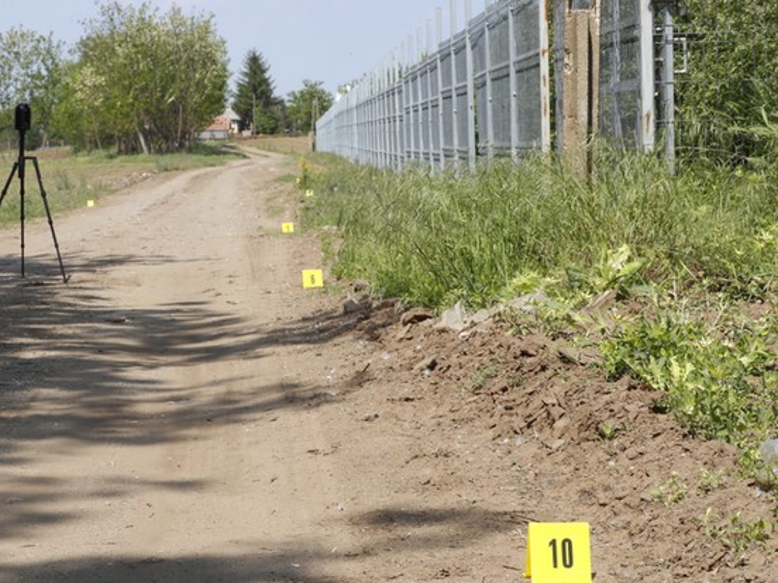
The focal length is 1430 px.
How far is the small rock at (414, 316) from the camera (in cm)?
905.5
